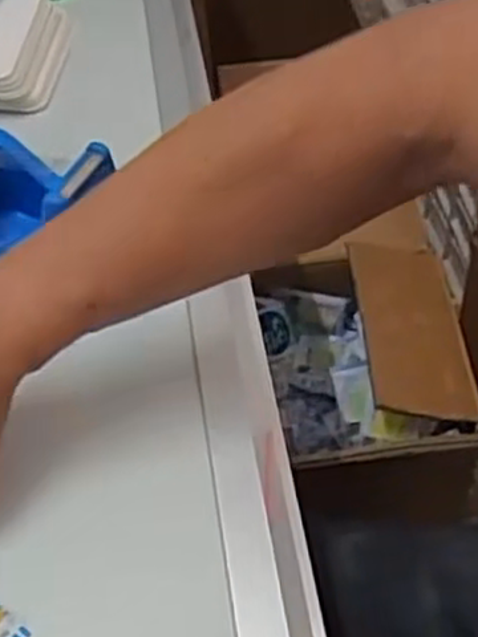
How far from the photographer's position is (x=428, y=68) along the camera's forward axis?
1.051ft

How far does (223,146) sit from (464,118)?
0.100 metres

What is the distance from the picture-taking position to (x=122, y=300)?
400mm

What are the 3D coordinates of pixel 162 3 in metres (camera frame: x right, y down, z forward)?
(-0.071, -0.299, 0.829)

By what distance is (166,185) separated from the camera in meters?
0.373

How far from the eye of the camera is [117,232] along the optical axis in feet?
1.261

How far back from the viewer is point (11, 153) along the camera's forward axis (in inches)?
21.13

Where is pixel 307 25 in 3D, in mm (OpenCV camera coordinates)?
(113, -481, 1421)

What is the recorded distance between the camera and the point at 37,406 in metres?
0.503

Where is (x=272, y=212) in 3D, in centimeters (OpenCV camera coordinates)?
(1.5, -4.5, 37.5)

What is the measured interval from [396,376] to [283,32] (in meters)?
0.702

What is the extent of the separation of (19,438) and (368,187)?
0.242m

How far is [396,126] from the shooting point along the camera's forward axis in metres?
0.341

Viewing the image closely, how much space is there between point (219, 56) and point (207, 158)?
110.4 cm

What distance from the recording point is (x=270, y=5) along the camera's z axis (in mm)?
1397

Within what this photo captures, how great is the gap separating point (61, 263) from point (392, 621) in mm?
299

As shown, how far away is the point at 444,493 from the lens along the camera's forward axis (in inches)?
46.71

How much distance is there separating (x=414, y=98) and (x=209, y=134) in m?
0.089
